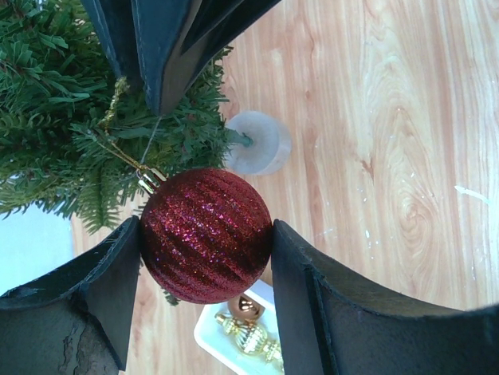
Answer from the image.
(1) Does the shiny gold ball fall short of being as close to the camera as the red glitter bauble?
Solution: yes
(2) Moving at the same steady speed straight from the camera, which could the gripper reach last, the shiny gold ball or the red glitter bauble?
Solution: the shiny gold ball
